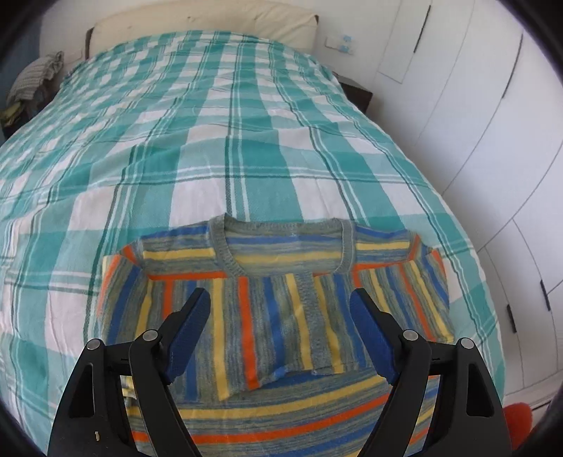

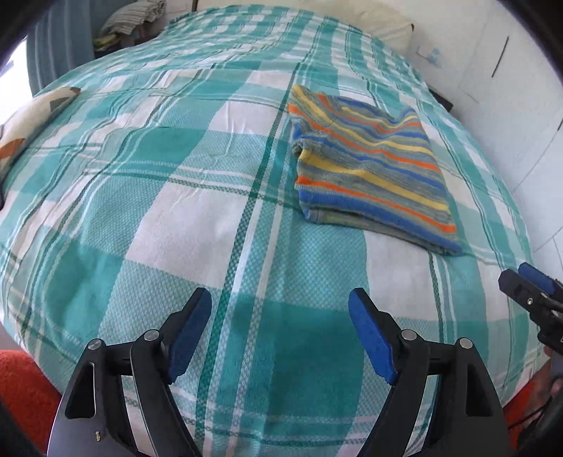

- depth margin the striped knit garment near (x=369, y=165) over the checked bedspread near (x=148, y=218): 46 mm.
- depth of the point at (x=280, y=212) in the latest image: 163 mm.
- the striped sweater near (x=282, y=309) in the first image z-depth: 205 mm.
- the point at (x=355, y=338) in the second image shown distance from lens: 119 mm.
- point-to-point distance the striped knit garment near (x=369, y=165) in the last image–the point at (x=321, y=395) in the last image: 194 mm.
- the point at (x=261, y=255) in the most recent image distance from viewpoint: 142 mm.
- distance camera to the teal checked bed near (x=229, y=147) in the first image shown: 336 mm.
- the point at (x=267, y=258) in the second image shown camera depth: 142 mm.
